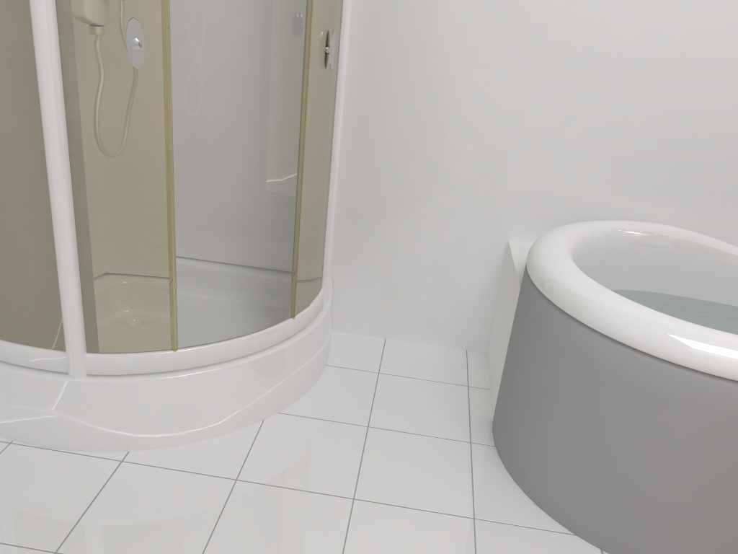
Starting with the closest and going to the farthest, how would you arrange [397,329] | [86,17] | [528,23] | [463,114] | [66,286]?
[86,17] → [66,286] → [528,23] → [463,114] → [397,329]

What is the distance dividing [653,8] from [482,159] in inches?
28.1

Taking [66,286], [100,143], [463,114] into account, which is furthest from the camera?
[463,114]

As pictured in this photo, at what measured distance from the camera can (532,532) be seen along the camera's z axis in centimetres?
171

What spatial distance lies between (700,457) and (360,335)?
4.62 ft

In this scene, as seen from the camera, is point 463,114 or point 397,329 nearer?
point 463,114

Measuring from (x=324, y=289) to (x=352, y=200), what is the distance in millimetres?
370

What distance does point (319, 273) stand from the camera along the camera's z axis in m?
2.21

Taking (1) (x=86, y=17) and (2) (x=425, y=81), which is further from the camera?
(2) (x=425, y=81)

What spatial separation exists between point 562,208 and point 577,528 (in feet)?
3.67

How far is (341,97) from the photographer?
203cm

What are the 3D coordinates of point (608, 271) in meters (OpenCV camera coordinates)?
(0.82, -0.02, 2.18)

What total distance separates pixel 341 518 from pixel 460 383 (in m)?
0.82

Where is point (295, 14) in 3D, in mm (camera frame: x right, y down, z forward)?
(-251, -892, 2170)

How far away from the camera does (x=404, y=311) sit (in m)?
2.57

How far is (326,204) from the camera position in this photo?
213 cm

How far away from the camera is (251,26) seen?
2.20m

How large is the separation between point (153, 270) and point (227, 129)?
847mm

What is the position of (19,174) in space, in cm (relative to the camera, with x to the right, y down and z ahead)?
(-85, -25, 155)

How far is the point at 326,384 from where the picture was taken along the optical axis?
7.46 ft

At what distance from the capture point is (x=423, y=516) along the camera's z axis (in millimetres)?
1732

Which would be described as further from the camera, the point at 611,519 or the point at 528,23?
the point at 528,23

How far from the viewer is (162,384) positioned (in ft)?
5.91
